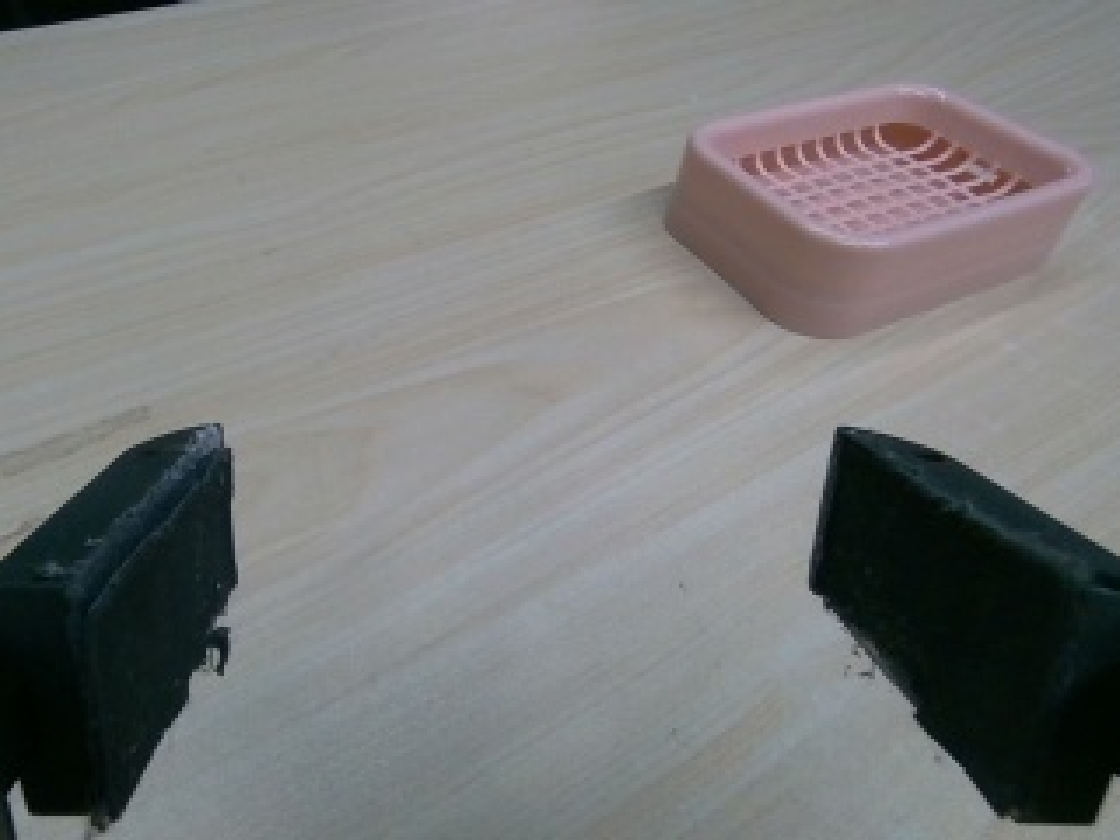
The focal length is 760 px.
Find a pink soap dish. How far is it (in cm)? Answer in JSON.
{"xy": [869, 201], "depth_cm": 26.5}
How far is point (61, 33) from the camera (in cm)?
38.5
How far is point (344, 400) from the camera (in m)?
0.217
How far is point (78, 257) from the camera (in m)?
0.259
